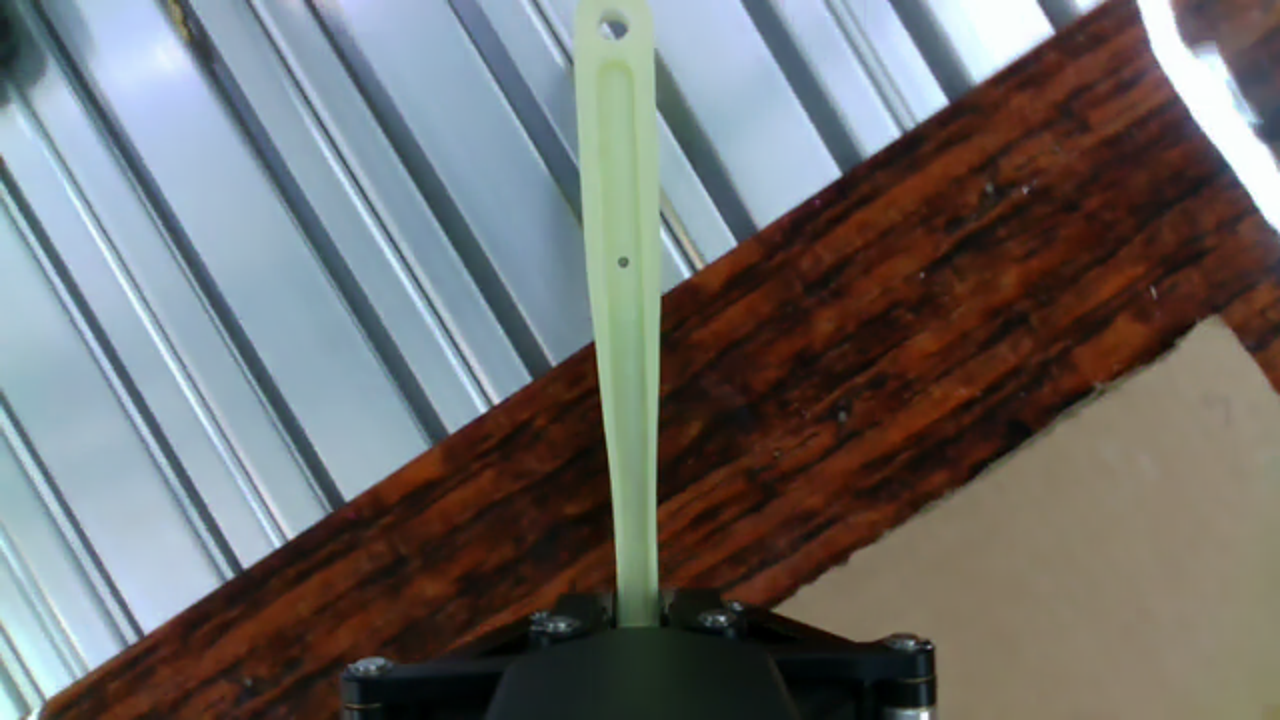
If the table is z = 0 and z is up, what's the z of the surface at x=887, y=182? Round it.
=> Roughly 0cm
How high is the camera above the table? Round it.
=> Roughly 27cm
